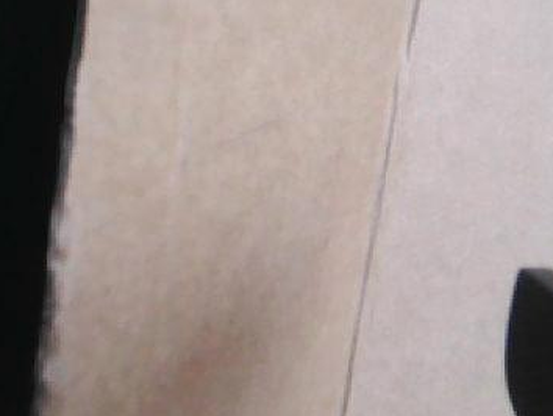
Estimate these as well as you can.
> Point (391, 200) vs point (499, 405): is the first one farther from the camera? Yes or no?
No
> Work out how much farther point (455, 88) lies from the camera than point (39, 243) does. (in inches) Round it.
2 inches
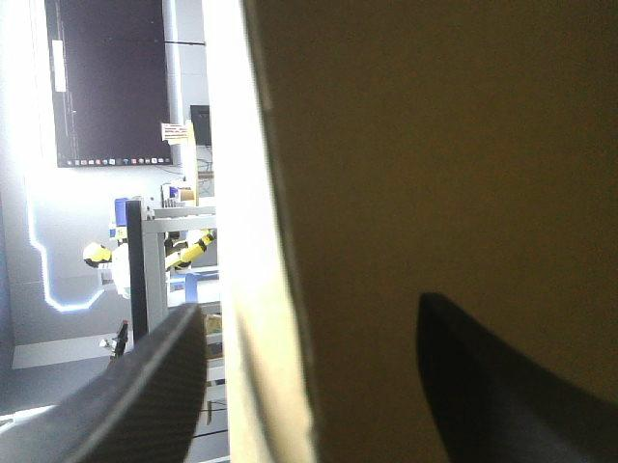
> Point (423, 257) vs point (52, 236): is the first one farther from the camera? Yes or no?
No
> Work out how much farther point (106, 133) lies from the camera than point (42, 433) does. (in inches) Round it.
180 inches
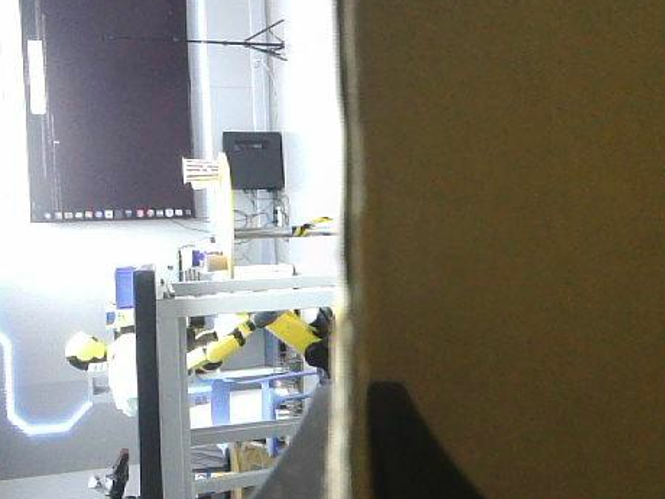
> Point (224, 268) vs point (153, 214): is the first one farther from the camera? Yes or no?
No
